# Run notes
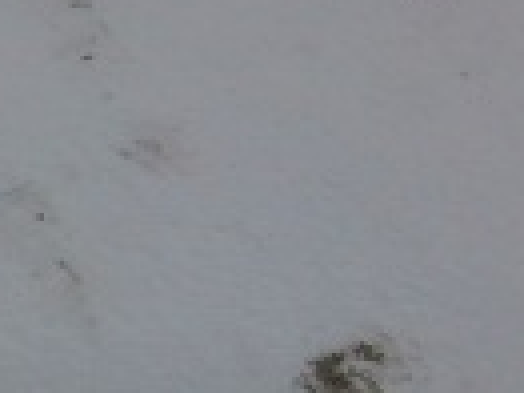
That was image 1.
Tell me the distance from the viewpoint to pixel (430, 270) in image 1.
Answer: ~0.211 meters
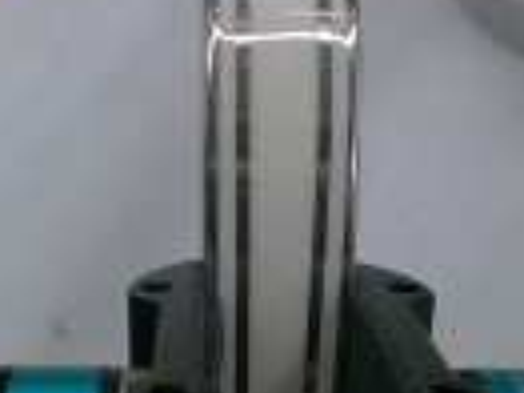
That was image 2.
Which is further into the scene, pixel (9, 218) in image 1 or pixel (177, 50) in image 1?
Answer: pixel (177, 50) in image 1
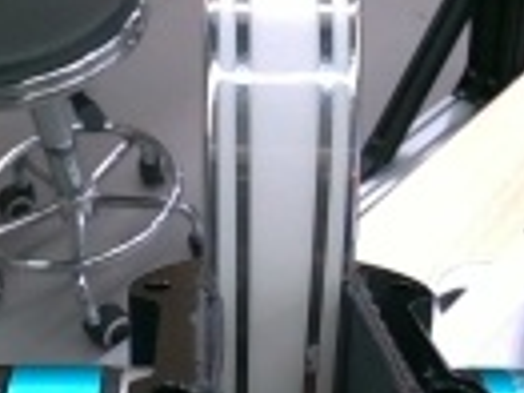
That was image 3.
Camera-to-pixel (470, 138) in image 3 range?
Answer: ~0.535 meters
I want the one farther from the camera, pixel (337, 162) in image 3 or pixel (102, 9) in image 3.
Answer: pixel (102, 9) in image 3
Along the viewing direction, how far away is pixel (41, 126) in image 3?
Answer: ~1.167 meters
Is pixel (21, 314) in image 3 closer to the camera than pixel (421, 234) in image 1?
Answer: no
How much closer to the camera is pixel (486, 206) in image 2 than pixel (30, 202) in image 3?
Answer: 1.221 meters
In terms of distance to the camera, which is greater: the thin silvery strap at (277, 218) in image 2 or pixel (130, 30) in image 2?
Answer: pixel (130, 30) in image 2
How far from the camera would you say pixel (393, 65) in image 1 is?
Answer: ~0.261 meters
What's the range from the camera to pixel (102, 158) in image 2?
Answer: ~0.187 meters
